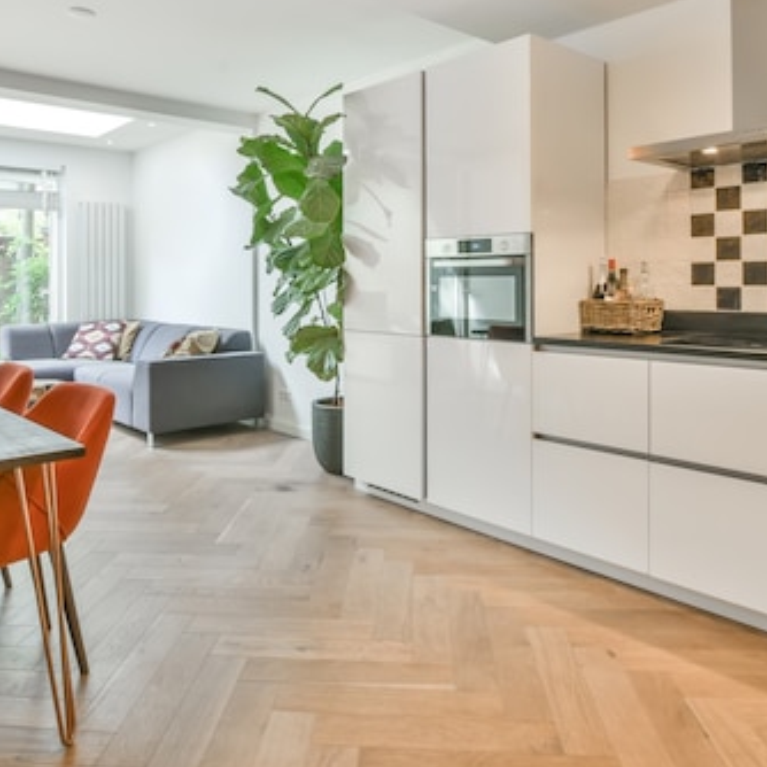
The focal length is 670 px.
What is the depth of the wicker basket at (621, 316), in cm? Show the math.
Edges: (578, 316), (663, 316)
Actual size ≈ 36.4 cm
Apparent size = 663 − 578 = 85 px
Depth = focal length × actual size / apparent size = 670 × 36.4 / 85 = 286.9 cm
